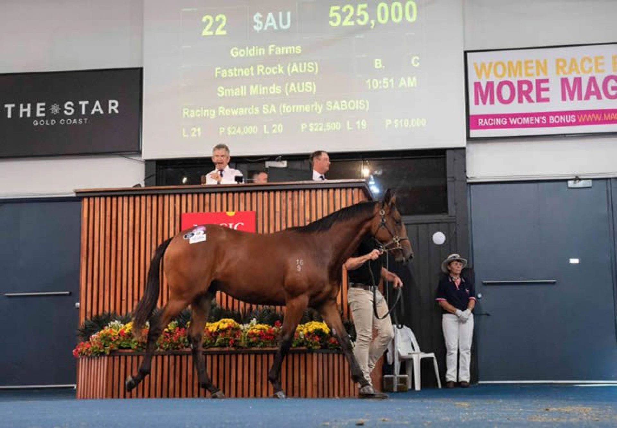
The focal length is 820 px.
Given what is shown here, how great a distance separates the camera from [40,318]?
38.9ft

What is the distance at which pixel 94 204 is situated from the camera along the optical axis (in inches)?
337

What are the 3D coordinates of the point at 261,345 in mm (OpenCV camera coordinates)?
(-440, 1231, 7707)

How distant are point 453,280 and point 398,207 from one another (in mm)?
3309

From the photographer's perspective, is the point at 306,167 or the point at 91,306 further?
the point at 306,167

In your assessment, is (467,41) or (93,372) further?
(467,41)

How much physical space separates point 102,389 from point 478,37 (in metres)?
7.16

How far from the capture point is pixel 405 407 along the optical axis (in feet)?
17.0

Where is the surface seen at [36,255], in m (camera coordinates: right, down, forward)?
(-3.96, 0.60, 12.01)

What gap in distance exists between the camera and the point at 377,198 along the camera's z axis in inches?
449

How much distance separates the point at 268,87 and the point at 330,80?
0.87 m

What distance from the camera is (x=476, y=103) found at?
11.4 metres

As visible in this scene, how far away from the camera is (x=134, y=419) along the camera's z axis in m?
4.04

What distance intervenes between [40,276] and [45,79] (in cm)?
293

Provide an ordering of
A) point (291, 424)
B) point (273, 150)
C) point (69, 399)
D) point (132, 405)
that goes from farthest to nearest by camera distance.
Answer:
point (273, 150), point (69, 399), point (132, 405), point (291, 424)

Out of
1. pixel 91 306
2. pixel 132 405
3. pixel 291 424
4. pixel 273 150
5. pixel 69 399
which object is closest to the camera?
pixel 291 424

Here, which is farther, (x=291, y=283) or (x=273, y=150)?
(x=273, y=150)

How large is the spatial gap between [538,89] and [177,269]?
645cm

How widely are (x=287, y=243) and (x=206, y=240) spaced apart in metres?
0.70

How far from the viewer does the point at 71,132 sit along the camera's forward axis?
12.1 meters

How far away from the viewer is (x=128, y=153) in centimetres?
1191

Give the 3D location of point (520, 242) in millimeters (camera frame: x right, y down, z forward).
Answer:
(2932, 400, 11406)

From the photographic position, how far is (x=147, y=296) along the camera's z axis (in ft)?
23.7
